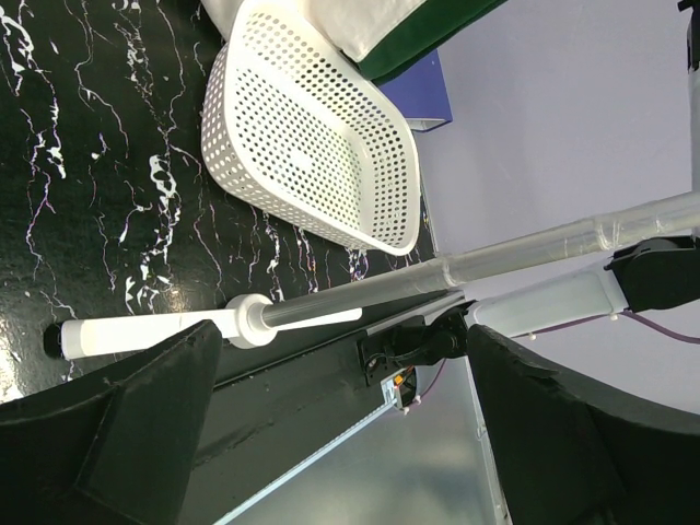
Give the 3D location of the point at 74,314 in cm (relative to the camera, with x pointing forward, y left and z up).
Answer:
(34.5, 22.6, -3.9)

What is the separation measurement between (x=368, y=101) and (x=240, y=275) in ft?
1.085

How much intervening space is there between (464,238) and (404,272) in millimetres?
641

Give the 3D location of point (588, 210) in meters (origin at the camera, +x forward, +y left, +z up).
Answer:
(0.794, -0.446, 0.105)

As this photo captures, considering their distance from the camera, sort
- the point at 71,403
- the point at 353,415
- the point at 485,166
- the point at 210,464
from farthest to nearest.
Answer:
1. the point at 485,166
2. the point at 353,415
3. the point at 210,464
4. the point at 71,403

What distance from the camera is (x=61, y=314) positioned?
33.9cm

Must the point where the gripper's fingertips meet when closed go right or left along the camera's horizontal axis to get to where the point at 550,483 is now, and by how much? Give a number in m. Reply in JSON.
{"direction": "right", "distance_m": 0.044}

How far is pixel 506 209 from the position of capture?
2.891ft

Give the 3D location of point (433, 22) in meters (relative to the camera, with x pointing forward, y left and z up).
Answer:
(0.485, -0.094, 0.280)

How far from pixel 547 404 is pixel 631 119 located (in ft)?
2.757

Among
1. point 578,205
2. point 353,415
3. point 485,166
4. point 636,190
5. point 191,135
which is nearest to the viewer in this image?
point 191,135

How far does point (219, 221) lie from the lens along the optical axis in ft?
1.549

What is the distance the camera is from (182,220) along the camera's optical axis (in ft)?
1.430

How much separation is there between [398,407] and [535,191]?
502 millimetres

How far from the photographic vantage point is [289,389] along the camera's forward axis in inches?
20.03

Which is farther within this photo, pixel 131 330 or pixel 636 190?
pixel 636 190

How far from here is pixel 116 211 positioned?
1.264ft

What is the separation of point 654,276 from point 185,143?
0.507 meters

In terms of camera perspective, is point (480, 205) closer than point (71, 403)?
No

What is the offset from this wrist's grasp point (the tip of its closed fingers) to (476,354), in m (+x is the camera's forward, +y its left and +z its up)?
(-0.010, -0.043, -0.010)

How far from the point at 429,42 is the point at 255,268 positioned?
339mm

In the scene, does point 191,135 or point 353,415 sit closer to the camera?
point 191,135

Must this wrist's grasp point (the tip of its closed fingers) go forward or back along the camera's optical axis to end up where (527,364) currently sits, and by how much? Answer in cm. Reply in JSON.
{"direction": "back", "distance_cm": 4.8}

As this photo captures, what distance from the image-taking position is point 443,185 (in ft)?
3.128

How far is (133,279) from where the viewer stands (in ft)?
1.273

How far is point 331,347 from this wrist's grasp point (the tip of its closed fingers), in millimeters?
444

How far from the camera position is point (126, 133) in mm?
404
